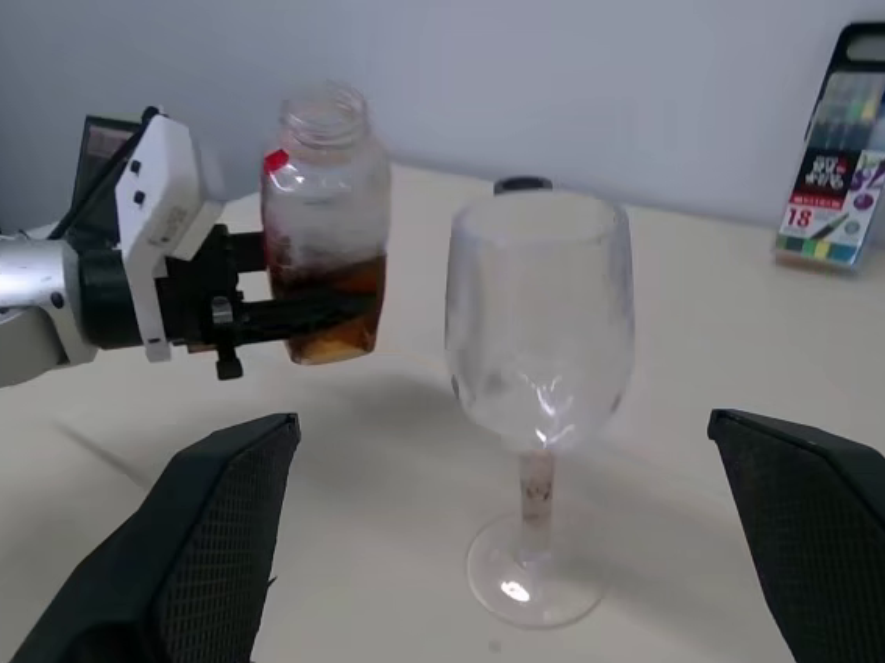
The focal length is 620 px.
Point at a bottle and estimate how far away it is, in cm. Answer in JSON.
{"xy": [328, 228], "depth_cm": 27.4}
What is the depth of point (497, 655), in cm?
25.8
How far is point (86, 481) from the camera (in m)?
0.367
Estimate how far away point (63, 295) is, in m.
0.256
